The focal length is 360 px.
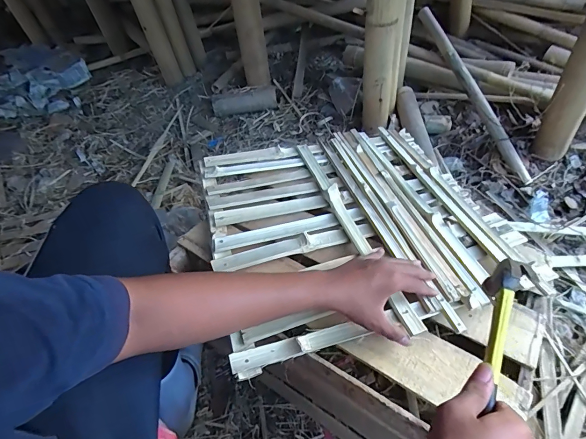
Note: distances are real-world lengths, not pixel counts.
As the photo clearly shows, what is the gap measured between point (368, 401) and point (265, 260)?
262mm

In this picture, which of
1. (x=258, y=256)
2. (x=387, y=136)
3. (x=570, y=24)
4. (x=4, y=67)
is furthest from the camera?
(x=4, y=67)

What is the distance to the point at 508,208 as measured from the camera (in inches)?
42.19

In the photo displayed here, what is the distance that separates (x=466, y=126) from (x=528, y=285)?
0.908 m

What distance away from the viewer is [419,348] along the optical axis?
1.682 feet

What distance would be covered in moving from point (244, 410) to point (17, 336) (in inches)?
24.20

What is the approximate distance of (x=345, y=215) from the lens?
0.664 meters

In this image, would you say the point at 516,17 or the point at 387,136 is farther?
the point at 516,17

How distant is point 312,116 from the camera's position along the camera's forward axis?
139.1 cm

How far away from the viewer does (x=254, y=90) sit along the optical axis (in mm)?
1434

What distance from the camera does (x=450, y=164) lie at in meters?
1.161

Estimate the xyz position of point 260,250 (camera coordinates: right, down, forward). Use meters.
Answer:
(-0.055, 0.053, 0.620)

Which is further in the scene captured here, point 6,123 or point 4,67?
point 4,67

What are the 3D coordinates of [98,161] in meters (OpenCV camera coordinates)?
(-0.713, -0.214, 1.331)

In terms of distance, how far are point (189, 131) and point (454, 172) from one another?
0.974 m

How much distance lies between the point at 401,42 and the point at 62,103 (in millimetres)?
1422

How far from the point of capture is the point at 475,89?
3.917 ft

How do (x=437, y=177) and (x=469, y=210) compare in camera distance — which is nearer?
(x=469, y=210)

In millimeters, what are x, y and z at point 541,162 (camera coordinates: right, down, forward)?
(800, -185, 1155)

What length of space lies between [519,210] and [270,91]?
98.5 cm

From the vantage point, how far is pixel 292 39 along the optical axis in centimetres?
170.0

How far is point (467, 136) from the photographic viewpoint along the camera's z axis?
1234mm

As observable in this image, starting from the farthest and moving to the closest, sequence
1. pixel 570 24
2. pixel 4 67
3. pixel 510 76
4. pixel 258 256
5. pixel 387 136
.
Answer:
pixel 4 67, pixel 570 24, pixel 510 76, pixel 387 136, pixel 258 256
